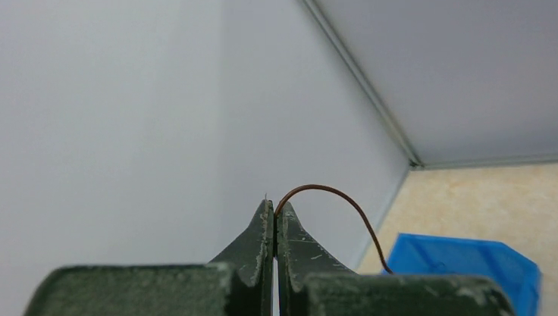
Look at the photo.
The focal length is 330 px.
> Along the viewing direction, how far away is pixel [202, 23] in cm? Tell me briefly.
Close to 72.5 centimeters.
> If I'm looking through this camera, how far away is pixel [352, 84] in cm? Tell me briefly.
Approximately 96.7 centimeters.
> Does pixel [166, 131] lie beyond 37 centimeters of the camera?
Yep.
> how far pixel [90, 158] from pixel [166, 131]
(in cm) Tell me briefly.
They're about 14.7 centimeters apart.
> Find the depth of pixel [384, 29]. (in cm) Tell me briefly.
Around 82.3 centimeters.
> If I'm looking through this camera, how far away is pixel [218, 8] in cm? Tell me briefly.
Its depth is about 75.1 centimeters.
